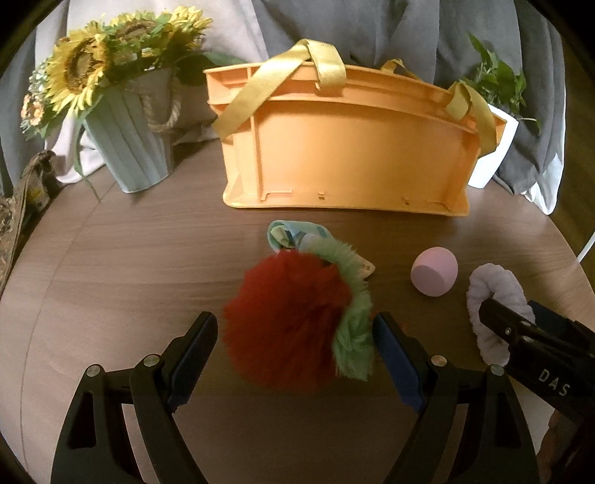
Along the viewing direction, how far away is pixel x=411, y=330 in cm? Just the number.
14.5
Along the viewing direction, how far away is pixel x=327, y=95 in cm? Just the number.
14.0
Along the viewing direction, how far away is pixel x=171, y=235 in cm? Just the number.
20.8
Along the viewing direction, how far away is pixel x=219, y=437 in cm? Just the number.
9.8
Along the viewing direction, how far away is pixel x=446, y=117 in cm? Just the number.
13.8
